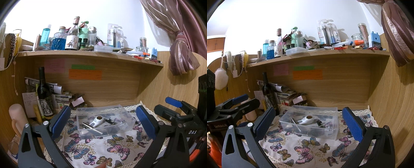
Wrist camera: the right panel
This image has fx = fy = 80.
Find the distance between the dark wine bottle @ (269, 93) and the camera. Use centimetres. Digits only.
=> 43.7
Camera distance of the round brown lens @ (309, 116)? Use centimetres. Digits only.
=> 39.8
How much distance separates the camera from the small black clip @ (319, 123)? Use centimetres. Digits only.
=> 37.0
How much distance lies between the butterfly-print cloth @ (305, 148) and point (325, 81), point to point? Use centimetres. Digits only.
=> 39.2
Between point (275, 96) and the metal rod @ (296, 124), what's closest to the camera?
=> metal rod @ (296, 124)
How far does the camera sit from the butterfly-print cloth @ (305, 148)? Use centimetres. Digits only.
=> 24.1
Checking: how far is point (258, 87) from my camera right now? Use centimetres. Digits only.
=> 52.7
